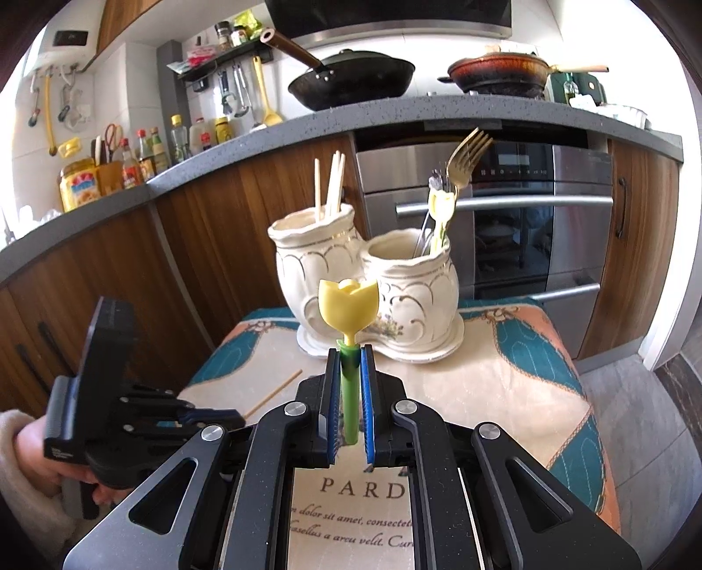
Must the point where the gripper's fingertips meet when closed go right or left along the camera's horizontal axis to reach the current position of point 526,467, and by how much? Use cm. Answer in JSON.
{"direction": "right", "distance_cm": 4.3}

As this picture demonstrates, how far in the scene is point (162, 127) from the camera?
2.535ft

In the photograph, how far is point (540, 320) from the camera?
26.6 centimetres

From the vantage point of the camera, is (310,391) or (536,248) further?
(536,248)

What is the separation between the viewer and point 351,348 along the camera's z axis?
115 mm

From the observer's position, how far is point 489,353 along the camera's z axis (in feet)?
0.805

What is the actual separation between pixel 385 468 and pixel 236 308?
0.532 m

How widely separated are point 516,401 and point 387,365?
0.135 m

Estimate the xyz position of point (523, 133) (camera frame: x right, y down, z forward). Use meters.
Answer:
(0.385, -0.351, 0.438)

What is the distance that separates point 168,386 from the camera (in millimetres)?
492

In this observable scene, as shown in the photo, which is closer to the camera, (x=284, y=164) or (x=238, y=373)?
(x=238, y=373)

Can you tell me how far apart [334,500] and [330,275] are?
0.182 meters

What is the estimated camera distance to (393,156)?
0.418 meters

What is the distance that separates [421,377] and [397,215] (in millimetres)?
307

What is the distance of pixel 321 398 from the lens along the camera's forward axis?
83mm

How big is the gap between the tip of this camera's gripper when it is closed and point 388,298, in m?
0.100

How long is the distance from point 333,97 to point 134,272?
61.5 cm

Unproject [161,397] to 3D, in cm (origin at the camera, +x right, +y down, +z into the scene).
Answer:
(-16.9, 9.6, 18.2)

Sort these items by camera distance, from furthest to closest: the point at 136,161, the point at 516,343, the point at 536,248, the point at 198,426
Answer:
the point at 136,161
the point at 536,248
the point at 516,343
the point at 198,426

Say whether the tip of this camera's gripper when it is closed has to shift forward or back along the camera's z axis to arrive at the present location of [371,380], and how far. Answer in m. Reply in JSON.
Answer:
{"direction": "back", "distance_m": 0.037}

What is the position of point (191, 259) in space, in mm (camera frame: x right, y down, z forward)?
(-374, -69, 548)

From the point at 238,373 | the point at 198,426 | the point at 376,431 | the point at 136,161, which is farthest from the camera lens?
the point at 136,161

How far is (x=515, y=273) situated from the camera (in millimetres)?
503

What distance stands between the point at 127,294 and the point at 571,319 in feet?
3.421

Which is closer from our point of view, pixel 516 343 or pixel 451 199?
pixel 451 199

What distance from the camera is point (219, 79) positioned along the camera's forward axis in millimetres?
721

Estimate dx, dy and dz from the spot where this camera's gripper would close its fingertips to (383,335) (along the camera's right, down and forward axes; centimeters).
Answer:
(2.9, 0.7, 12.3)
